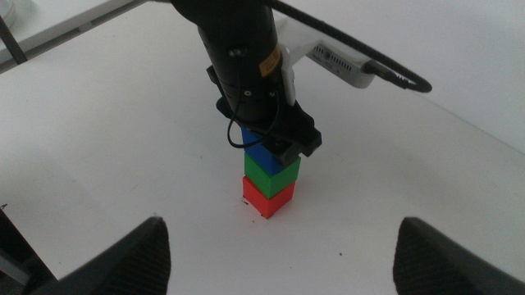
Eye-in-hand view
[request] if the hand moves 28 inches straight ahead, does it still fall short of the green cube at [271, 184]
Yes or no?
[reply] no
